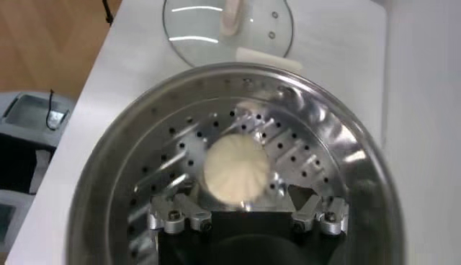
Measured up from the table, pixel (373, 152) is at 21.6 cm.
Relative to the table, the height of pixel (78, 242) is 21.0 cm.
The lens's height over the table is 42.9 cm.
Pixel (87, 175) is 21.4 cm above the table.
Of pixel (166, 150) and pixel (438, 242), pixel (438, 242) is lower.
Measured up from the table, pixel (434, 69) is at 4.6 cm.
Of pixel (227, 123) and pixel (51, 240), pixel (51, 240) is lower.
